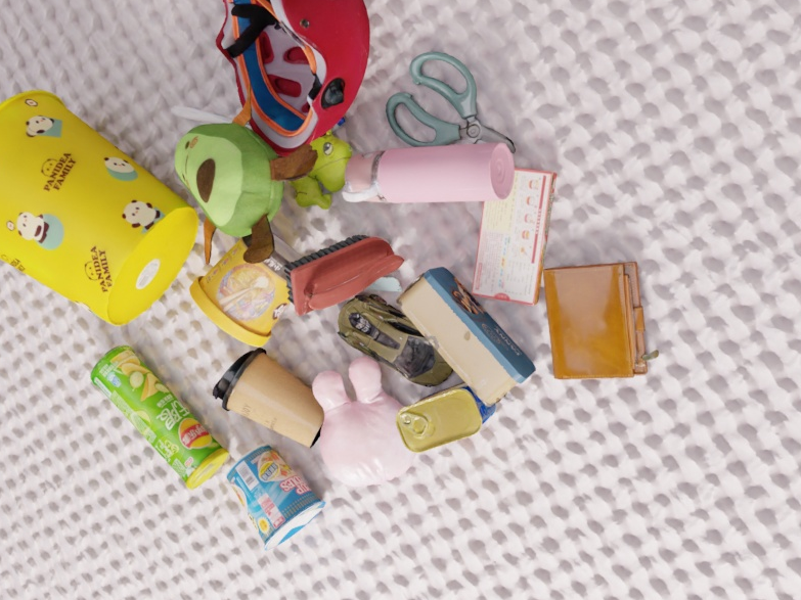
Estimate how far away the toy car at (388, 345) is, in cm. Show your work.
Opposite edges: (342, 305), (447, 379)
Actual span parallel to the image plane ≈ 15.9 cm
Span in the image = √((447 - 342)² + (379 - 305)²) = 128 px
Focal length ≈ 940 px
Depth = focal length · actual span / span in the image = 940 · 15.9 / 128 = 116.8 cm
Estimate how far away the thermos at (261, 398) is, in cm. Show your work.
Opposite edges: (229, 367), (318, 438)
Actual span parallel to the image plane ≈ 14.5 cm
Span in the image = √((318 - 229)² + (438 - 367)²) = 114 px
Depth = focal length · actual span / span in the image = 940 · 14.5 / 114 = 119.6 cm
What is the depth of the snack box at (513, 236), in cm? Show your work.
Opposite edges: (522, 169), (503, 301)
Actual span parallel to the image plane ≈ 15.6 cm
Span in the image = √((522 - 503)² + (301 - 169)²) = 133 px
Depth = focal length · actual span / span in the image = 940 · 15.6 / 133 = 110.3 cm
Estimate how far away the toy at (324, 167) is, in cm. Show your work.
Opposite edges: (339, 138), (301, 207)
Actual span parallel to the image plane ≈ 9.9 cm
Span in the image = √((339 - 301)² + (207 - 138)²) = 79 px
Depth = focal length · actual span / span in the image = 940 · 9.9 / 79 = 117.8 cm
